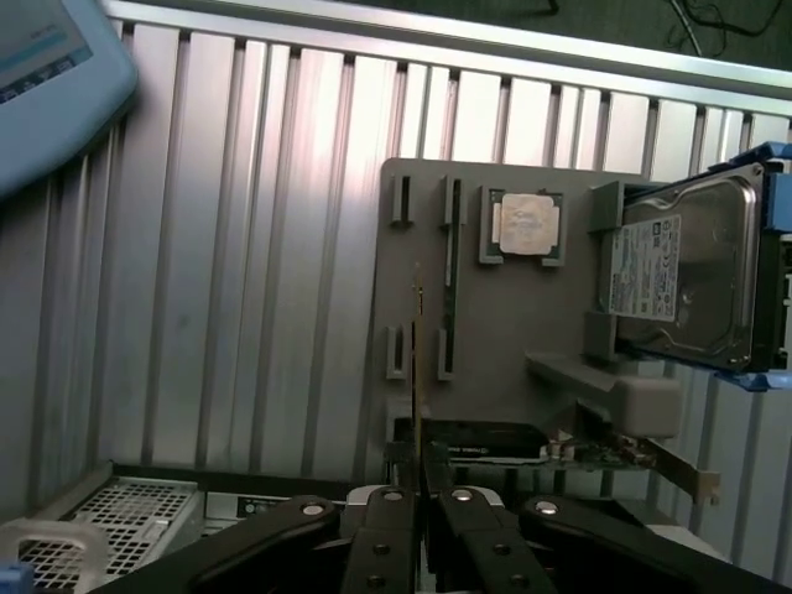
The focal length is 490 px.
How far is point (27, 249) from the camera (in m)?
0.34
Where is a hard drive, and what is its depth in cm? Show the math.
Position in the image: (697, 262)
Endpoints: (691, 362), (699, 176)
Apparent size = √((699 - 691)² + (362 - 176)²) = 186 px
True size ≈ 10.2 cm
Distance = focal length · true size / apparent size = 490 · 10.2 / 186 = 26.9 cm
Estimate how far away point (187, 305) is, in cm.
35.3
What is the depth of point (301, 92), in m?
0.36
